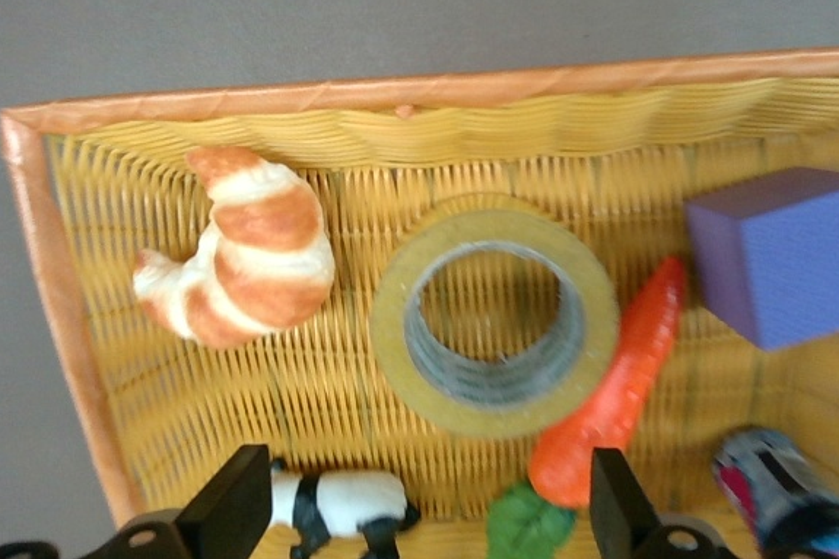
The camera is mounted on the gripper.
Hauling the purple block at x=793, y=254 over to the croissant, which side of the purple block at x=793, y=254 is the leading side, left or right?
Left.

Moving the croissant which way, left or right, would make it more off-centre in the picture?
Left.

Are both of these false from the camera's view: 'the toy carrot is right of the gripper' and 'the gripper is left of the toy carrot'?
No.

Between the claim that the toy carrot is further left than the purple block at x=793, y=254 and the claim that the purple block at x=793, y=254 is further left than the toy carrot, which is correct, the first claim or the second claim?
The first claim.

